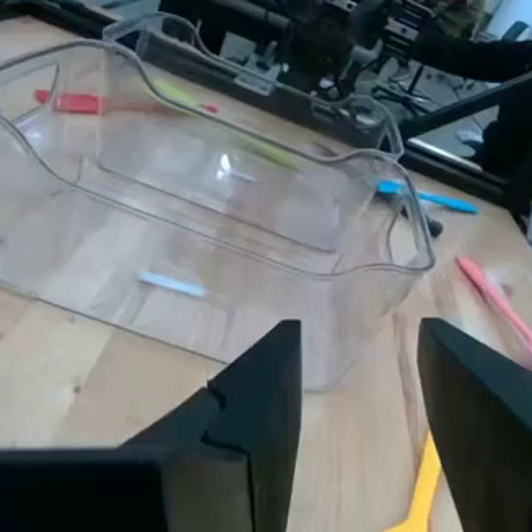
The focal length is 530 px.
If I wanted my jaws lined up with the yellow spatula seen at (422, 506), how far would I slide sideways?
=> Right: 5.0 centimetres
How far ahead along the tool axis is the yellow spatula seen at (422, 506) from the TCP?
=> 11.9 centimetres
